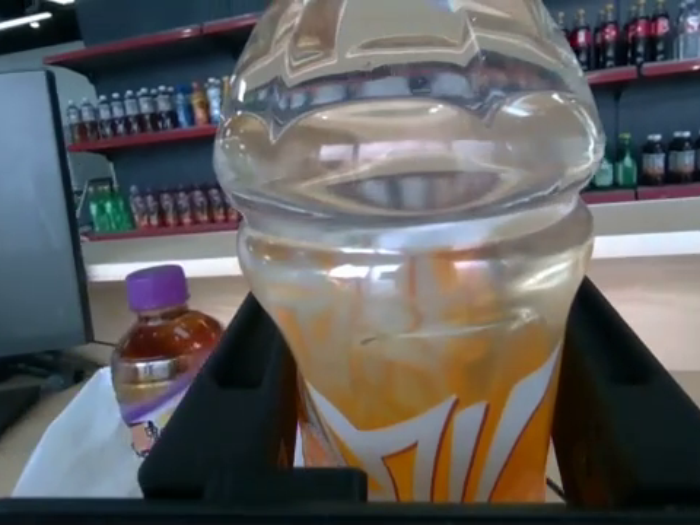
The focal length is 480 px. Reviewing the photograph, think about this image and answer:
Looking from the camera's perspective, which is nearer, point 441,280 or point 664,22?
point 441,280

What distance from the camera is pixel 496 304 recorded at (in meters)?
0.075

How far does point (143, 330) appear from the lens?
26.5 centimetres

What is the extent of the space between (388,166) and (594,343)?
51mm

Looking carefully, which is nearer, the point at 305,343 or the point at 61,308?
the point at 305,343

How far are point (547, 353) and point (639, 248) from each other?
0.335 meters

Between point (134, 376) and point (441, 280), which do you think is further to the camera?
point (134, 376)

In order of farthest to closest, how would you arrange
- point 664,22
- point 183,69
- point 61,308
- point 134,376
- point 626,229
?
point 183,69
point 664,22
point 61,308
point 626,229
point 134,376

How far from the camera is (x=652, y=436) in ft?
0.213

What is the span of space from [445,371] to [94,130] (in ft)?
6.821

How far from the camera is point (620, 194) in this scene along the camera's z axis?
160.1 centimetres

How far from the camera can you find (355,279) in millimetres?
76

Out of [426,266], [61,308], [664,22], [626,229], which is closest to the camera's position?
[426,266]

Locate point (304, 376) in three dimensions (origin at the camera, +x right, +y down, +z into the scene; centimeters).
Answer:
(-0.8, 2.0, 8.6)

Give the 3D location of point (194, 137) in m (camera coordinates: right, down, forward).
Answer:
(-0.606, -0.491, 1.909)

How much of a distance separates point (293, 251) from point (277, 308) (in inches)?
0.43

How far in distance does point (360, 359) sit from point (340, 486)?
0.072 feet

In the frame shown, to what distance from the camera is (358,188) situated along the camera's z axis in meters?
0.076

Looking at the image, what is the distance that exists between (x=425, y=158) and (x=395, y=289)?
0.021m

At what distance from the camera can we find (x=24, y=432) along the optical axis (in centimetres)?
57.3

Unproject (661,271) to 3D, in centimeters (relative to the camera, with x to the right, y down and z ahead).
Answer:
(31.2, 0.9, 45.5)

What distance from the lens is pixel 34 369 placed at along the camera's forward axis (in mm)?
702

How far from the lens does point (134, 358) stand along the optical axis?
260 millimetres
